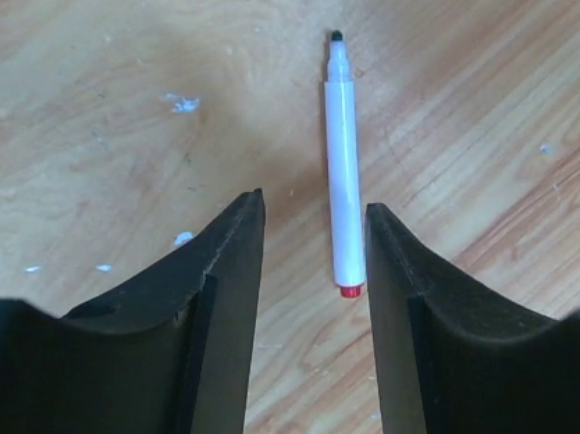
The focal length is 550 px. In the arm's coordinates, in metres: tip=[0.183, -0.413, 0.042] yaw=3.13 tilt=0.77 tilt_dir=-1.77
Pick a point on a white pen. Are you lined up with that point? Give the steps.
White pen: pixel (348, 237)
Going straight down, the gripper lands at: (298, 187)
Gap right in the image ~ 0.016 m
Gap up in the image ~ -0.016 m
Image right, in the arm's axes = (cos(yaw), sin(yaw)) = (cos(3.13), sin(3.13)) = (-1.000, 0.012)
Image up, in the arm's axes = (-sin(yaw), cos(yaw)) = (-0.012, -1.000)
Move = gap right * image right + gap up * image up = 0.016 * (-1.000, 0.012) + (-0.016) * (-0.012, -1.000) = (-0.016, 0.016) m
Target = tip + move = (0.183, -0.413) + (-0.016, 0.016) = (0.167, -0.397) m
Length of the move = sqrt((-0.016)**2 + 0.016**2) = 0.023 m
Lined up (within 0.02 m)? 0.023 >= 0.02, so no
